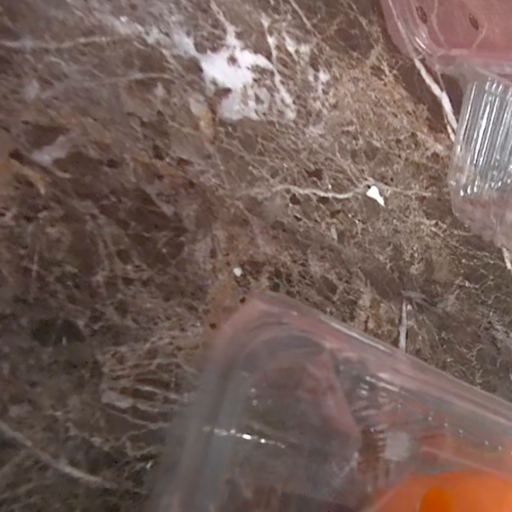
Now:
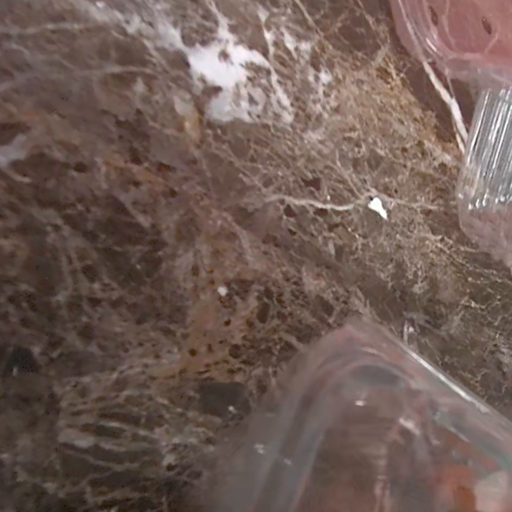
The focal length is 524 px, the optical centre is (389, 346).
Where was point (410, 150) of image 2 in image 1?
[404, 141]
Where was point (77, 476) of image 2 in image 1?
[118, 432]
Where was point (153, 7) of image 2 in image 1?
[169, 19]
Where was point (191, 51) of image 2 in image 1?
[203, 57]
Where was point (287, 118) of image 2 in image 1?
[290, 115]
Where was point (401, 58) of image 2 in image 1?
[393, 56]
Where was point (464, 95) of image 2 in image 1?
[454, 89]
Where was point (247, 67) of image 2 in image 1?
[253, 70]
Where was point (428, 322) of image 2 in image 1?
[425, 300]
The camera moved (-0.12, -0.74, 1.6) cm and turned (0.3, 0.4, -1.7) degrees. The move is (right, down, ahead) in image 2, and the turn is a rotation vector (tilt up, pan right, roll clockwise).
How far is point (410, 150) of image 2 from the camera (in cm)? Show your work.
Match in image 1: (404, 141)
Lens distortion: small, but non-square pixels can throw off triangulation
Estimated depth ≈ 20.3 cm
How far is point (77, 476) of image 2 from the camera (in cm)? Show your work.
Match in image 1: (118, 432)
Lens distortion: small, but non-square pixels can throw off triangulation
Estimated depth ≈ 11.2 cm
